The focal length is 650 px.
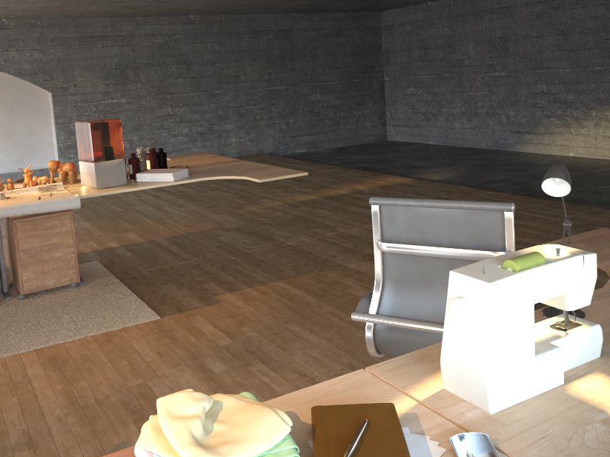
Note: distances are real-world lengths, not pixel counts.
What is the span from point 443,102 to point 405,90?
108 centimetres

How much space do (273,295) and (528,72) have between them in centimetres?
738

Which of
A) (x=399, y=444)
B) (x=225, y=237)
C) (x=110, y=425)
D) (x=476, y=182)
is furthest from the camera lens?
(x=476, y=182)

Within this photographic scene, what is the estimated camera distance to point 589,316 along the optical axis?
1780 mm

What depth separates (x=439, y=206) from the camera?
198 cm

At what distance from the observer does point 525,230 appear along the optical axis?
5504 mm

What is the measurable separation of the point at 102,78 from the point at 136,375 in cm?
797

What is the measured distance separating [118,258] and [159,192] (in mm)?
3082

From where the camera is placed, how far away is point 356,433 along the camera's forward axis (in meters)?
1.20

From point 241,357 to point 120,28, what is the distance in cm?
824

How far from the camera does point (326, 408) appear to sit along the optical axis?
4.29 feet

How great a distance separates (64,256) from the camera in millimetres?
4582

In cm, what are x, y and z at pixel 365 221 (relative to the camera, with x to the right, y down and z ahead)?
(57, -7, 618)

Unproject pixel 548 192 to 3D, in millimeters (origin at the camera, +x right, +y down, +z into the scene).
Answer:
(619, -94, 1692)

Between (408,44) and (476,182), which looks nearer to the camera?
(476,182)

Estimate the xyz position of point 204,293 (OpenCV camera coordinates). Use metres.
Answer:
(-0.67, 0.43, 4.44)

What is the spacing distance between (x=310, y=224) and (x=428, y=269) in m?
4.13

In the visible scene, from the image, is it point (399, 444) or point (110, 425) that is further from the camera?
point (110, 425)

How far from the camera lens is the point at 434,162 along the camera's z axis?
9.98 metres

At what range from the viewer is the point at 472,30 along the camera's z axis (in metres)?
10.8

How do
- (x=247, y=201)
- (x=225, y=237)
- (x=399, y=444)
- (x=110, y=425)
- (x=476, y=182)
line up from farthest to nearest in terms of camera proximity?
(x=476, y=182), (x=247, y=201), (x=225, y=237), (x=110, y=425), (x=399, y=444)

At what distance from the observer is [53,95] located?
389 inches

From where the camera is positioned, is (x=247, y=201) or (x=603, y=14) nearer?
(x=247, y=201)
